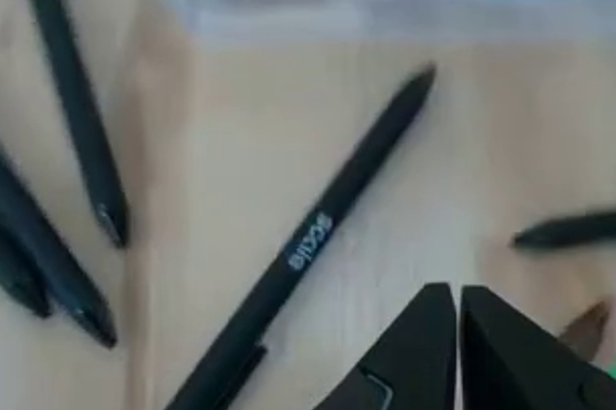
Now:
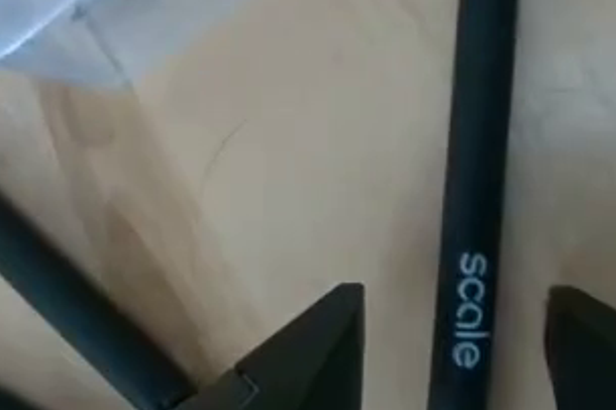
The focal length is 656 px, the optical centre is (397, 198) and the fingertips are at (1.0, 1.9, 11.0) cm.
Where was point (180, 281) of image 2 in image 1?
[152, 144]
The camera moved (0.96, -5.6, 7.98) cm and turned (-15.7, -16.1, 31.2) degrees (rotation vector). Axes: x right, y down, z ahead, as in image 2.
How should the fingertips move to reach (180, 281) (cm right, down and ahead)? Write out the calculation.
Match in image 1: (152, 144)
Lens distortion: small
Corrected for the turn = (152, 144) rotated by (15.7, 16.1, -31.2) degrees = (294, 58)
Parallax in y = 58 − 281 = -223 px
Pixels from centre = 58 − 198 = -140 px
Depth = (focal length × move down − pixels from centre × move ahead) / parallax = (656 × (-5.6) − (-140) × 7.98) / (-223) = (-3673.6 − (-1117.2)) / (-223) = -2556.4 / (-223) = 11.5 cm
Right of the camera = (x − centre x) × depth / focal length = (180 − 397) × 11.5 / 656 = -3.8 cm
Down from the camera = (y − centre y) × depth / focal length = (281 − 198) × 11.5 / 656 = 1.5 cm
From the fingertips = (right, down, depth) − fingertips = (-3.8, 1.5, 11.5) − (1.0, 1.9, 11.0) = (-4.8, -0.4, 0.5) cm
If I closed now, would that point be between the fingertips? maybe
